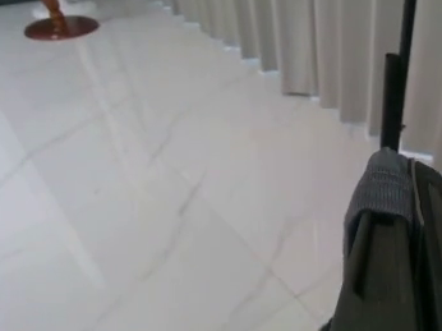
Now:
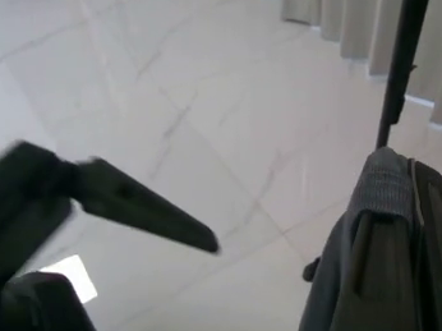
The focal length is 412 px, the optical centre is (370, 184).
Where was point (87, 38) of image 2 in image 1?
[105, 130]
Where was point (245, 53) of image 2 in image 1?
[251, 127]
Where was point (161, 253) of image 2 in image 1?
[179, 328]
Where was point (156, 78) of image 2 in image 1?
[169, 159]
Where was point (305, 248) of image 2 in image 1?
[318, 310]
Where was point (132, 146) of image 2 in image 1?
[148, 225]
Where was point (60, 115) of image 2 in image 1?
[81, 203]
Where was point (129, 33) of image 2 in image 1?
[143, 121]
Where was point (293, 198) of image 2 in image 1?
[304, 261]
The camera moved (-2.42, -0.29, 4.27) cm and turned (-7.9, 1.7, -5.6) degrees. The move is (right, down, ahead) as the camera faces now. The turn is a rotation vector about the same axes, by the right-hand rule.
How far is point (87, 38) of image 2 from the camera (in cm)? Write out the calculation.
Same point in image 1: (105, 130)
Lens distortion: small
Without the rotation = (105, 130) rotated by (7.9, -1.7, 5.6) degrees = (88, 41)
Parallax in y = 41 − 38 = 3 px, too small to triangulate
Estimated depth ≈ 167.0 cm
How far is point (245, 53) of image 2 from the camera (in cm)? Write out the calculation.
Same point in image 1: (251, 127)
Lens distortion: small
Without the rotation = (251, 127) rotated by (7.9, -1.7, 5.6) degrees = (243, 54)
Parallax in x = 243 − 245 = -2 px, too small to triangulate
Estimated depth ≈ 177.1 cm
